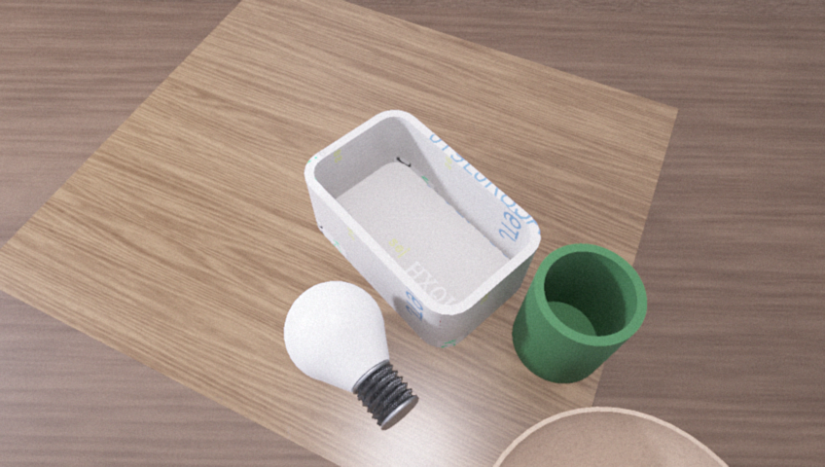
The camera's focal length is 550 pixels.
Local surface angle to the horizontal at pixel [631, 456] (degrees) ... 53
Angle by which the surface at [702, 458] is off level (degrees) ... 80
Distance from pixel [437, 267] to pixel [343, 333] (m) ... 0.09
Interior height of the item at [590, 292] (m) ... 0.07
